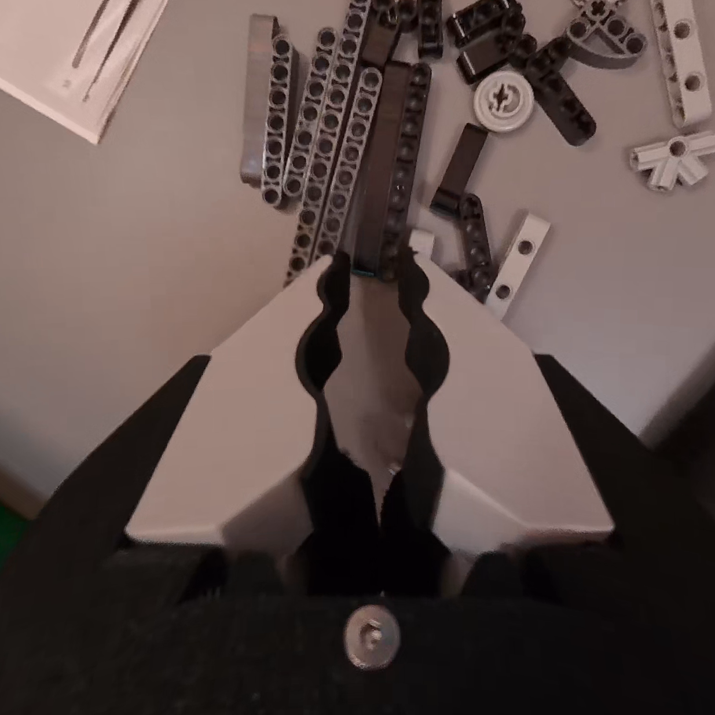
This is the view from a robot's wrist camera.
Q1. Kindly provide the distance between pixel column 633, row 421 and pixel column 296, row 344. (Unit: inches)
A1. 5

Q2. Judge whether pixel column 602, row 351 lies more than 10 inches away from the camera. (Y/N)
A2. N

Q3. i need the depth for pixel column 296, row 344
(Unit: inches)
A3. 4

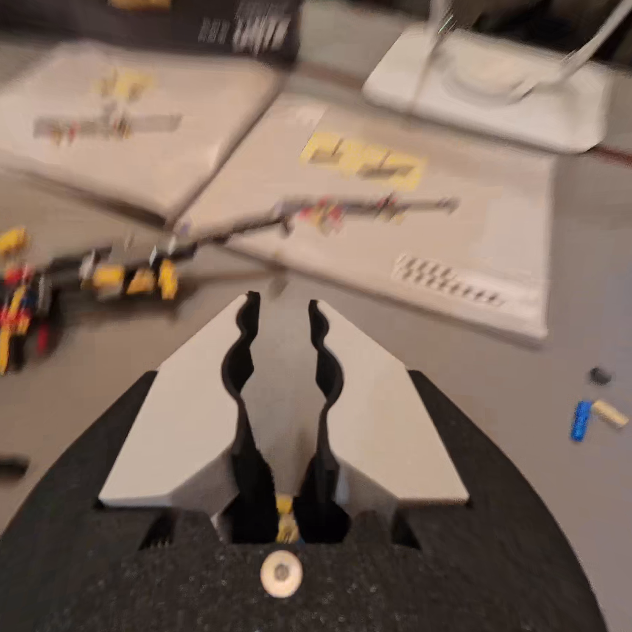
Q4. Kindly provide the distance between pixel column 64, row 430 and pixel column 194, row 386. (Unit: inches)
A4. 6

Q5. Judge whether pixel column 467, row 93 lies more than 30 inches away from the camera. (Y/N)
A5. N

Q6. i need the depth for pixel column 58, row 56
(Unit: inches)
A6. 15

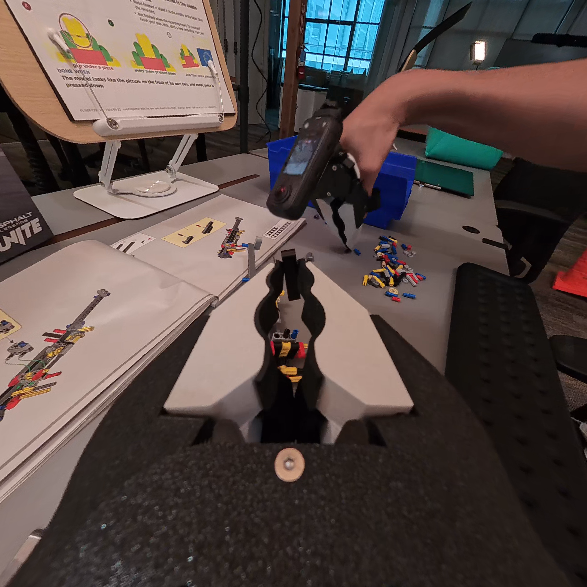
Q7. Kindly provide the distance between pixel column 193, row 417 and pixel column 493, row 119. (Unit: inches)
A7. 15

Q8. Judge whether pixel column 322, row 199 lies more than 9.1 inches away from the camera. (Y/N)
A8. Y

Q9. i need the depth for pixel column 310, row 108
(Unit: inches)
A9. 175

